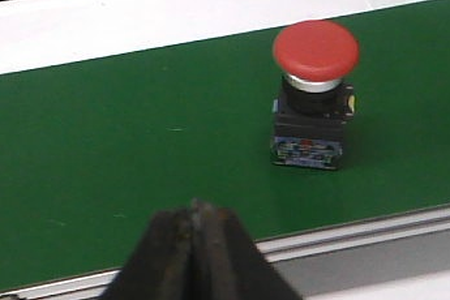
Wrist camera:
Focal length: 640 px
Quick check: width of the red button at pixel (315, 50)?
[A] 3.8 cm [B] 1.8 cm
[A]
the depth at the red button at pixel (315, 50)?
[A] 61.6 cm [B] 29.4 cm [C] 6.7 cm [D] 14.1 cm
[B]
